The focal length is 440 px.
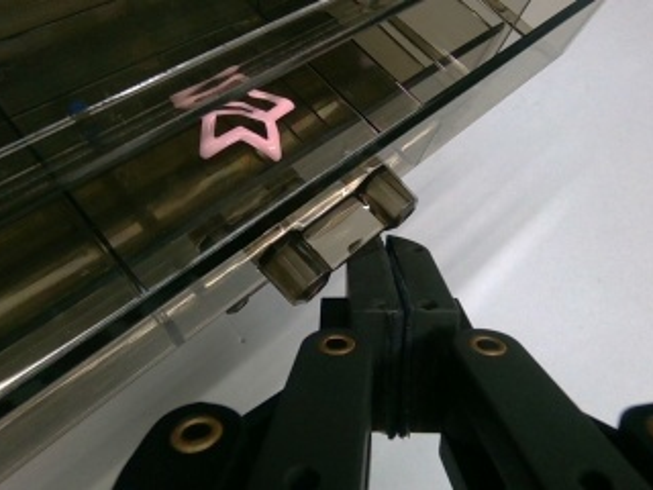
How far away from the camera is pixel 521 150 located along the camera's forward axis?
22.7 cm

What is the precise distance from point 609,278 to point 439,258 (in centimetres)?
8.7

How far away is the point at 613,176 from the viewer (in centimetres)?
23.1

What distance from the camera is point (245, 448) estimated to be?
0.187 ft

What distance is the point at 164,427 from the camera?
0.06 metres

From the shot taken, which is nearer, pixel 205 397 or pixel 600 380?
pixel 205 397

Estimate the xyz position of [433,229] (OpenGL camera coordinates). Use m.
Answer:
(0.048, 0.007, -0.198)

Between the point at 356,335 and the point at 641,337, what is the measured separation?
0.611 ft

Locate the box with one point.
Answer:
[117,162]

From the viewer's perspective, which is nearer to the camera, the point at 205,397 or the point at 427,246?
the point at 205,397

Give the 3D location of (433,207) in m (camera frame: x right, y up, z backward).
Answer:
(0.050, 0.017, -0.203)

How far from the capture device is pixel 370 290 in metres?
0.09

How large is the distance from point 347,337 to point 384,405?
1.6 centimetres

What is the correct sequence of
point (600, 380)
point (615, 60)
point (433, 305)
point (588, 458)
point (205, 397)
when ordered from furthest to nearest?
point (615, 60), point (600, 380), point (205, 397), point (433, 305), point (588, 458)

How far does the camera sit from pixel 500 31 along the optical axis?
0.516 ft

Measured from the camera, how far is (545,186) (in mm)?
220

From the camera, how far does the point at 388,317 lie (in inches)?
3.11

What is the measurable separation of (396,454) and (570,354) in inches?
3.50
